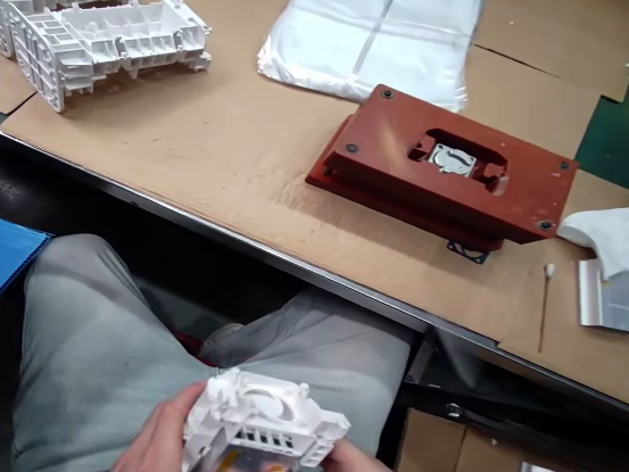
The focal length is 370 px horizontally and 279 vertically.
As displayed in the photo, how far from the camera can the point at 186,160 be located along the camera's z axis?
0.348m

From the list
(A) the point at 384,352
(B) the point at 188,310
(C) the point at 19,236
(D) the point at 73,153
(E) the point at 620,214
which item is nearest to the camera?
(C) the point at 19,236

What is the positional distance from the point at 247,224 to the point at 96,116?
0.680ft

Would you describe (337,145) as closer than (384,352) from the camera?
Yes

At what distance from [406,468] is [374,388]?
224 millimetres

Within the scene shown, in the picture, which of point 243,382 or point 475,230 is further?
point 475,230

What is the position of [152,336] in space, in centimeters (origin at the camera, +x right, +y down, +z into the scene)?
(-19.3, 16.4, 40.5)

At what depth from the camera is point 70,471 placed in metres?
0.261

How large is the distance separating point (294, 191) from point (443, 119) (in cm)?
15.2

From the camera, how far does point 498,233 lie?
1.300ft

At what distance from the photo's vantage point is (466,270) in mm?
422

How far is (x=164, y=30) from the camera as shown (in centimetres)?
35.6

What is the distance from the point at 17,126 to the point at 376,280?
1.284 ft

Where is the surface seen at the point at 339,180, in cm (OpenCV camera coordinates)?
(1.9, -7.0, 38.5)

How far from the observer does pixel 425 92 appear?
0.478 m

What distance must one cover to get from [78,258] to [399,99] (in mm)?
427

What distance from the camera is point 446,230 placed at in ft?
1.335

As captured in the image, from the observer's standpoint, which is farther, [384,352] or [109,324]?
[384,352]

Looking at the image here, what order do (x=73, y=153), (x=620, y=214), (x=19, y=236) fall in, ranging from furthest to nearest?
(x=620, y=214)
(x=73, y=153)
(x=19, y=236)

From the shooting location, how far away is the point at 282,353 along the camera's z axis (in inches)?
18.31

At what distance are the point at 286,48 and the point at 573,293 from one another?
1.465ft

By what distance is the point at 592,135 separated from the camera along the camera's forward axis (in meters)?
0.566

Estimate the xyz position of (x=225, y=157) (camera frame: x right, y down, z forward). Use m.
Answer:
(-0.088, -0.105, 0.366)
